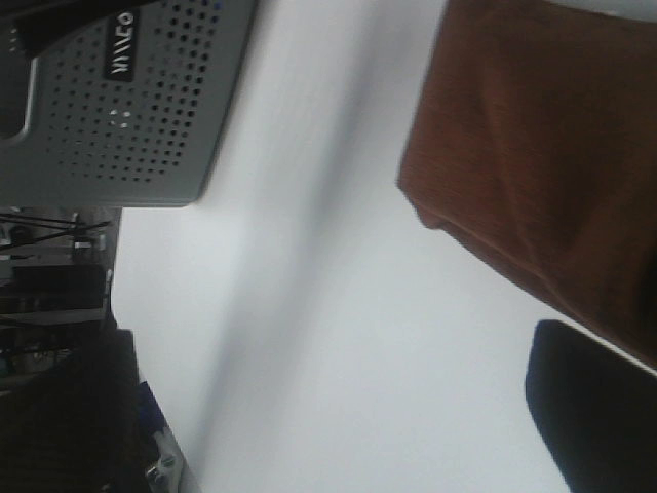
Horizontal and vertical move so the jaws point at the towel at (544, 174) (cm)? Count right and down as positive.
(7.1, -2.9)
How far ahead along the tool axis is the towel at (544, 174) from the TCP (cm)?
5.9
